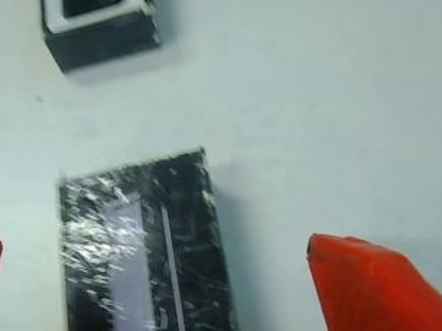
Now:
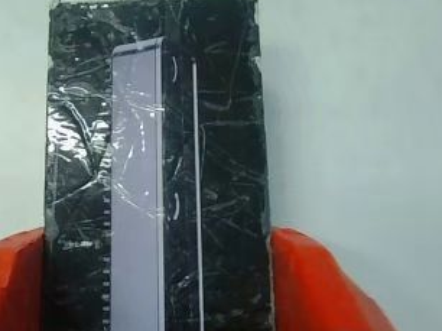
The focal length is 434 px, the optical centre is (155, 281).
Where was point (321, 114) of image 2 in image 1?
[270, 212]
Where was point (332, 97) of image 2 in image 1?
[275, 197]
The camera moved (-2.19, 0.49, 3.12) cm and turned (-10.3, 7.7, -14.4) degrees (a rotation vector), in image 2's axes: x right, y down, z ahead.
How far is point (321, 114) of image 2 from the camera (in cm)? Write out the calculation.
Same point in image 1: (270, 212)
Lens distortion: small
Corrected for the turn = (270, 212) rotated by (10.3, -7.7, 14.4) degrees = (236, 157)
Disparity in x = 236 - 321 = -85 px
Pixels from centre = 236 - 155 = 81 px
Depth = (focal length × move right - pixels from centre × move ahead) / disparity = (434 × (-2.19) - 81 × 3.12) / (-85) = (-950.46 - 252.72) / (-85) = -1203.18 / (-85) = 14.2 cm
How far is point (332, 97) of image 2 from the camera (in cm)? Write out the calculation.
Same point in image 1: (275, 197)
Lens distortion: small
Corrected for the turn = (275, 197) rotated by (10.3, -7.7, 14.4) degrees = (246, 144)
Disparity in x = 246 - 332 = -86 px
Pixels from centre = 246 - 155 = 91 px
Depth = (focal length × move right - pixels from centre × move ahead) / disparity = (434 × (-2.19) - 91 × 3.12) / (-86) = (-950.46 - 283.92) / (-86) = -1234.38 / (-86) = 14.4 cm
